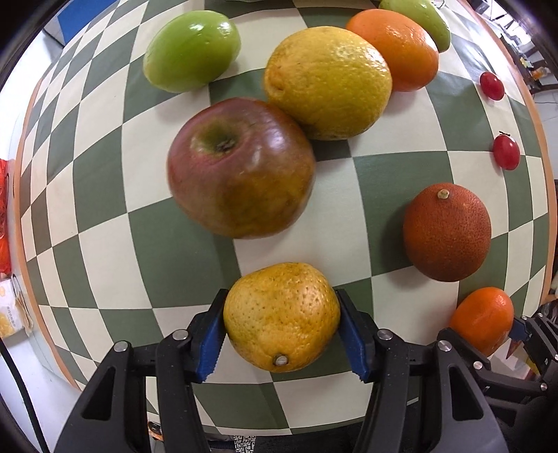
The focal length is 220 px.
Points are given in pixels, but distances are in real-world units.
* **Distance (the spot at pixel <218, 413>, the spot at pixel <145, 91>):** 0.332m
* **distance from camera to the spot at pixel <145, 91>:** 0.129m
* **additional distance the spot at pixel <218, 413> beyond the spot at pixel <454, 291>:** 0.029m
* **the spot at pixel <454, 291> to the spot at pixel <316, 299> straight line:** 0.148m
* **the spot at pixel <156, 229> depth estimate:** 0.144m
